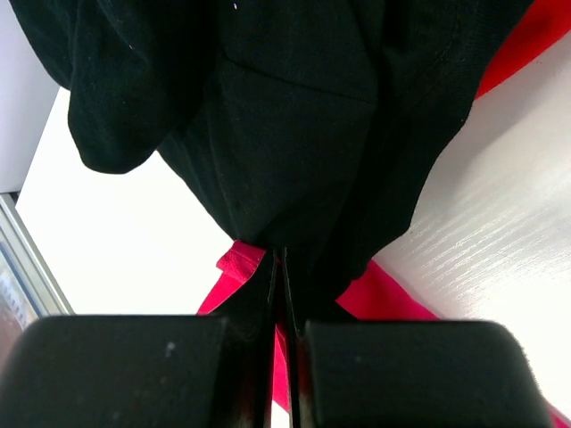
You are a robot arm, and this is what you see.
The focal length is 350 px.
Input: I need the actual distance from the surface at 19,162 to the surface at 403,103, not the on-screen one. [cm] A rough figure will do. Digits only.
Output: 46
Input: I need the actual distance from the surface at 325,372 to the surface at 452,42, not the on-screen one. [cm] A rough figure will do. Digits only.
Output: 10
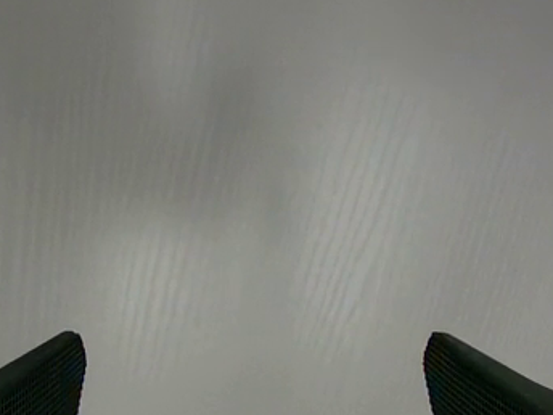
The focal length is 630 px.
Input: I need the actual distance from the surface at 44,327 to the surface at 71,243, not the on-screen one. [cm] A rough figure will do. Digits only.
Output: 4
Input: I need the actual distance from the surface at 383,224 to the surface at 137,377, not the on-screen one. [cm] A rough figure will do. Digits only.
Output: 12
